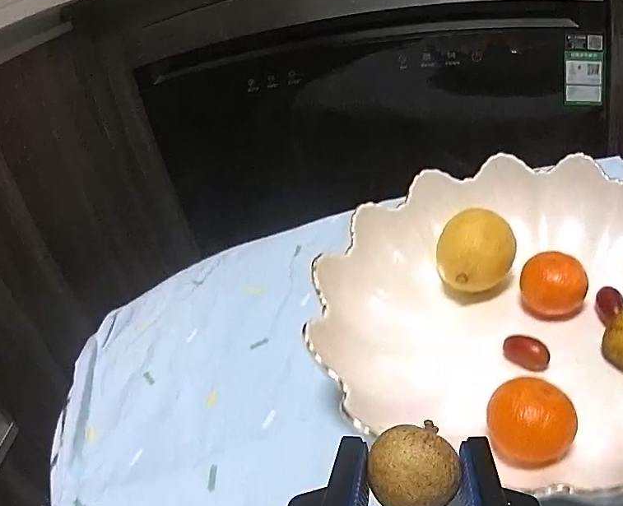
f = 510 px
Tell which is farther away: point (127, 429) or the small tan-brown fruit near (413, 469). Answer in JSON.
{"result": "point (127, 429)"}

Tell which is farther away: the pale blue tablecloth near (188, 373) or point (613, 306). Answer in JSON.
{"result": "pale blue tablecloth near (188, 373)"}

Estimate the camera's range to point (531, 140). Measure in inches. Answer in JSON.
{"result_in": 21.2}

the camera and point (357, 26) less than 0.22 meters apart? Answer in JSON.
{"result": false}

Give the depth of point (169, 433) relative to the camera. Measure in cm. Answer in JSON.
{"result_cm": 31.0}

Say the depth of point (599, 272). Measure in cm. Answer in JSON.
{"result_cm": 31.9}

